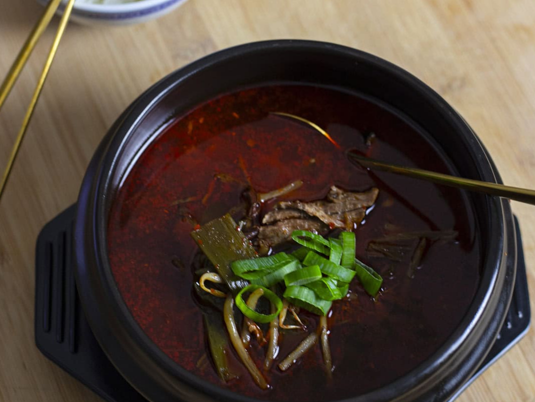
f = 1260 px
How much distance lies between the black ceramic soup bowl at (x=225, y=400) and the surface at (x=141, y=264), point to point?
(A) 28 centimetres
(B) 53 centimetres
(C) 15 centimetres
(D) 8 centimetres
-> D
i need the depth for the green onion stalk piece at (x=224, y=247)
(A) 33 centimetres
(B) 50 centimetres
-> B
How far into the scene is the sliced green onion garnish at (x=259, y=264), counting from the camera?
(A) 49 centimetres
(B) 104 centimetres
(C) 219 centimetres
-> A
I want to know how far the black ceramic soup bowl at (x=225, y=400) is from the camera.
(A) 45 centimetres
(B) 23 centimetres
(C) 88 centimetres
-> A
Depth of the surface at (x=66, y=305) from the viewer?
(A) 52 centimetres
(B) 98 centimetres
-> A
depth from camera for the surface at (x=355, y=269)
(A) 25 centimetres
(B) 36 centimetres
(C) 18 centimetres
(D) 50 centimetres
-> D
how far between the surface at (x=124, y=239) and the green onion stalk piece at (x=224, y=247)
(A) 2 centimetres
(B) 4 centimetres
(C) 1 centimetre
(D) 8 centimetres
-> B
